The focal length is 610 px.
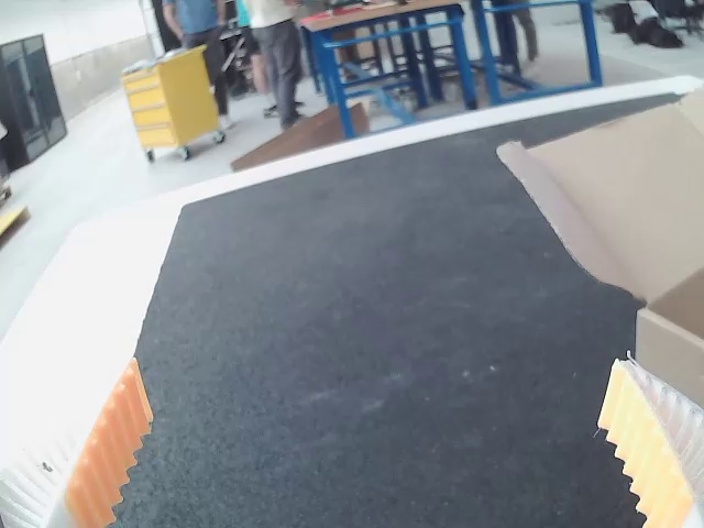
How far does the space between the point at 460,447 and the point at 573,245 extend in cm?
16.9

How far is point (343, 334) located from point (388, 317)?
0.135 feet

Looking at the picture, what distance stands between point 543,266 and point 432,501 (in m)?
0.277

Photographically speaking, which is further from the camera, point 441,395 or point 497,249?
point 497,249

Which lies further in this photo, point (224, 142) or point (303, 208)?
point (224, 142)

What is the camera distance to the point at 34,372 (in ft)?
1.844

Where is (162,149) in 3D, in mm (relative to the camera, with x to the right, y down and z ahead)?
(-1818, -1056, 4706)

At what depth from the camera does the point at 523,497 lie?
1.036 feet

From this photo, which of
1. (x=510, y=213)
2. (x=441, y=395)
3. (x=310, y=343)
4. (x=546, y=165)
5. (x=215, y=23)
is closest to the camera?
(x=546, y=165)

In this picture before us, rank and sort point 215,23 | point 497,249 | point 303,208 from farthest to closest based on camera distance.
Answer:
point 215,23, point 303,208, point 497,249

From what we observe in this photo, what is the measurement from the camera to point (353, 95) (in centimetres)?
414.2

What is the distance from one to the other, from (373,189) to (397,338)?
1.167 feet

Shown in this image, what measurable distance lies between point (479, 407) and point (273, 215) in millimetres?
485

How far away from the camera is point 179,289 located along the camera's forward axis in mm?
654

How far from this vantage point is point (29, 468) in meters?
0.085

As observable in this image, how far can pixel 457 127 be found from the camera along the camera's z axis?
0.999 metres

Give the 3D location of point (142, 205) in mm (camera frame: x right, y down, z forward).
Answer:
(-426, -126, 1014)

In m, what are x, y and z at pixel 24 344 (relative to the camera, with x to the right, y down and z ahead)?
(-0.440, 0.086, 0.626)

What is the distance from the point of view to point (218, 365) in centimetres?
50.1

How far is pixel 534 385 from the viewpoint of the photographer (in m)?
0.400

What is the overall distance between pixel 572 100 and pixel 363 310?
2.341ft

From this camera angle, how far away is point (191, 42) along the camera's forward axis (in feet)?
13.944

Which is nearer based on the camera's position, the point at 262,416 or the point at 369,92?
the point at 262,416
